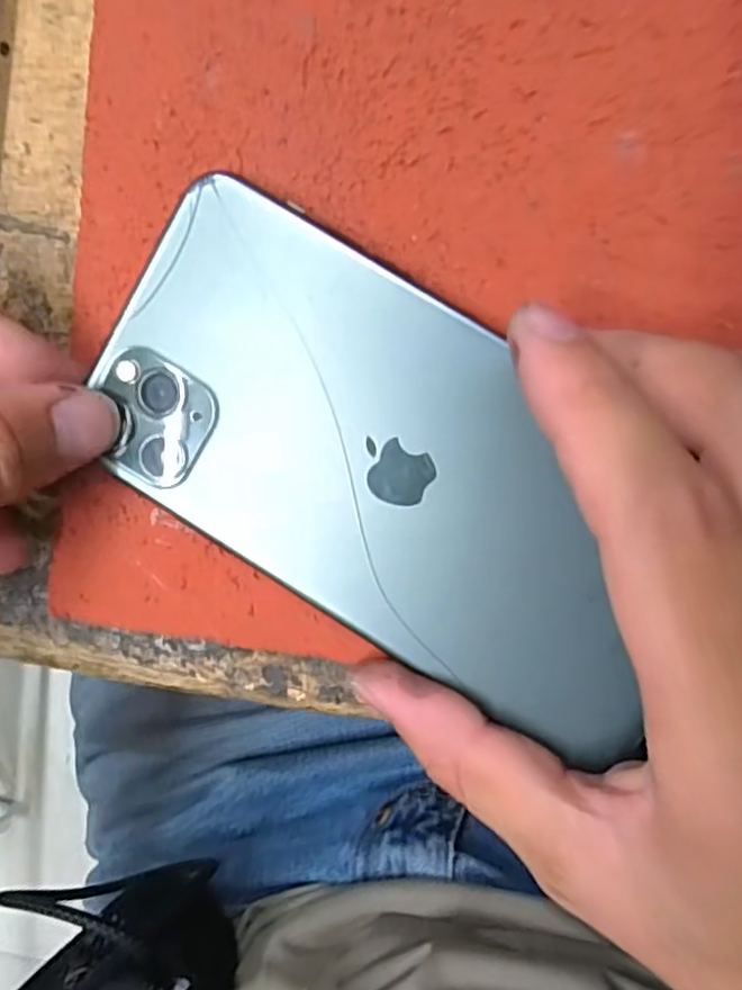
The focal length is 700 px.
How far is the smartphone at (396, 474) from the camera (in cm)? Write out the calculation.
Edges: (88, 380), (641, 719)
Actual size across the line of sight ≈ 15.2 cm
Apparent size = √((641 − 88)² + (719 − 380)²) = 649 px
Distance from the camera = focal length × actual size / apparent size = 700 × 15.2 / 649 = 16.4 cm
